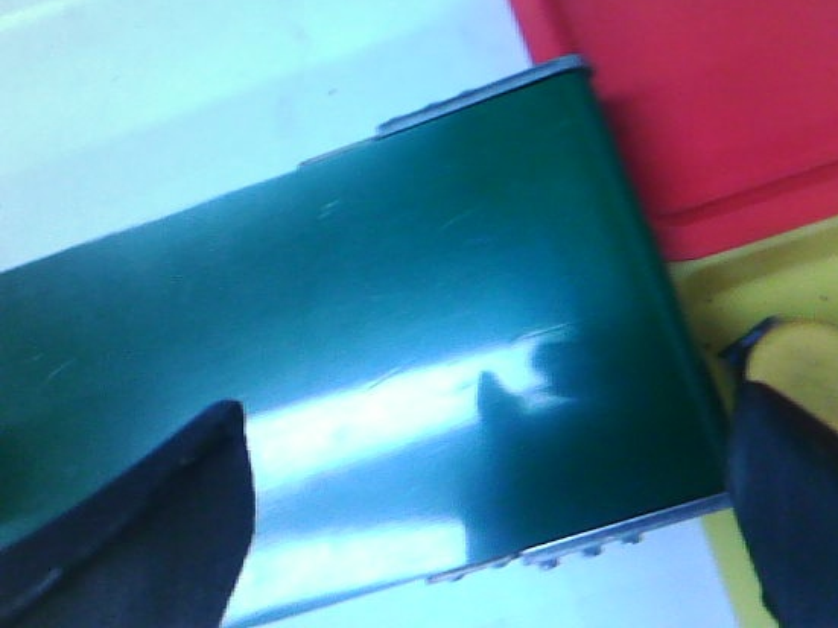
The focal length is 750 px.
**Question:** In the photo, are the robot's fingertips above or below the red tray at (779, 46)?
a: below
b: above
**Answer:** a

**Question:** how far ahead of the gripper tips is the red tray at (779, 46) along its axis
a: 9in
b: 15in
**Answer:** a

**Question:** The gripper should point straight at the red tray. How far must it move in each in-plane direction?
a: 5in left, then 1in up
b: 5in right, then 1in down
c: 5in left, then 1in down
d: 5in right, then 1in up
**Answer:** d

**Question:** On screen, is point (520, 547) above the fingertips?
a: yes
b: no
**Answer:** b

